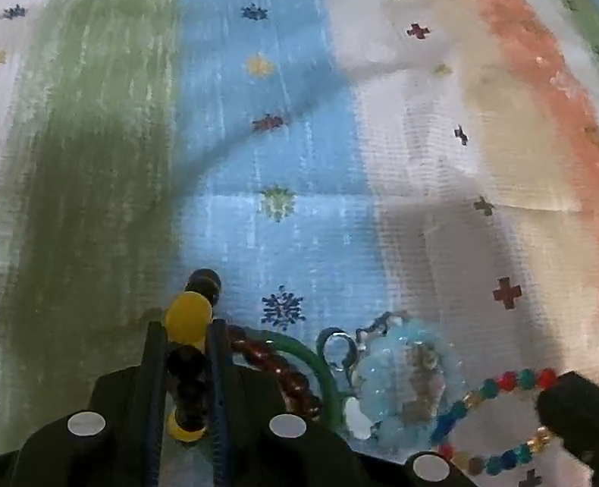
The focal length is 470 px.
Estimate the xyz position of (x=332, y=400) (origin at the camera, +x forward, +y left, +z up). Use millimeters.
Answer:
(223, -19, -77)

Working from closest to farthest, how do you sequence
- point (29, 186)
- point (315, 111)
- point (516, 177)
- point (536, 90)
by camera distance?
point (29, 186)
point (315, 111)
point (516, 177)
point (536, 90)

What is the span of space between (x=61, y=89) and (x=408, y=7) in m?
0.30

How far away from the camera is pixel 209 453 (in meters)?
0.20

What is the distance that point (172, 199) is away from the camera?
0.25 metres

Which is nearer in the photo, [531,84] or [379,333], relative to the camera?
[379,333]

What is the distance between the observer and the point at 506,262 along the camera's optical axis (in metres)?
0.28

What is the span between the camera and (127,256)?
0.744 feet

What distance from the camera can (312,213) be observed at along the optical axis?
263mm

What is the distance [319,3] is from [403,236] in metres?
0.21

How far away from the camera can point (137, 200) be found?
0.792 feet

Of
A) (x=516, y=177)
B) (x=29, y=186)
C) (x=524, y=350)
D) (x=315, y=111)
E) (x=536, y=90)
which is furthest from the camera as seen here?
(x=536, y=90)

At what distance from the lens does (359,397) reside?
0.23 m

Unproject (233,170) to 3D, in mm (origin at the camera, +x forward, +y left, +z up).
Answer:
(261, 37, 42)

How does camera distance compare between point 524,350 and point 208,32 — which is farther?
point 208,32

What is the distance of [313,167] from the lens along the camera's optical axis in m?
0.28

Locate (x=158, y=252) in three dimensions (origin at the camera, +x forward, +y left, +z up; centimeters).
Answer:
(23.2, 7.2, -0.5)

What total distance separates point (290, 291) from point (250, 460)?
0.546ft

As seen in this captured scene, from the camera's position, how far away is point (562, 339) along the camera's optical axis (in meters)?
0.27

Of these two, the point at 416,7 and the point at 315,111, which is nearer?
the point at 315,111

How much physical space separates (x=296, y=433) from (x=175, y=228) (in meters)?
0.18

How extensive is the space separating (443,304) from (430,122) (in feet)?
0.42

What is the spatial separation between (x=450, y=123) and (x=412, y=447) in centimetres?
21.6
